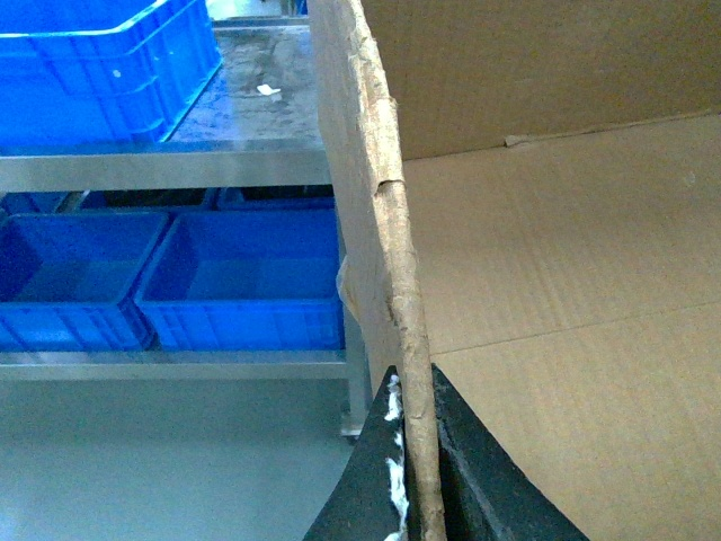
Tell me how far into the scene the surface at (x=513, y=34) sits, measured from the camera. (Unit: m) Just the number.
0.259
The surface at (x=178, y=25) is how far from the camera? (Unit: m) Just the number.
0.774
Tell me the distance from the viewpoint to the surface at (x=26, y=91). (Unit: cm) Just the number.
64.2
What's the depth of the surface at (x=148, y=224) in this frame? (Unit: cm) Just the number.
114.7
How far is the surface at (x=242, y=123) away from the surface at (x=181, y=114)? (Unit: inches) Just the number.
4.4
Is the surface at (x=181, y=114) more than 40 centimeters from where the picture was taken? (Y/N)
Y.
